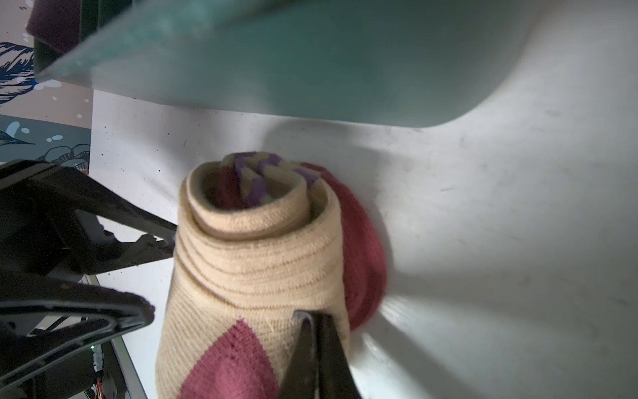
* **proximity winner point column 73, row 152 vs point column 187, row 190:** Point column 187, row 190
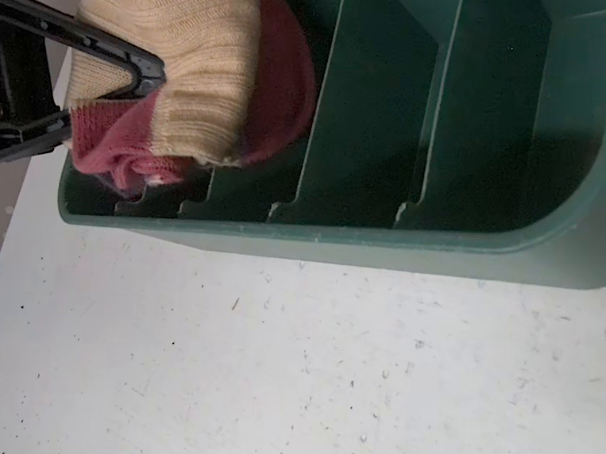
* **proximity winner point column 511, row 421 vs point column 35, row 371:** Point column 511, row 421
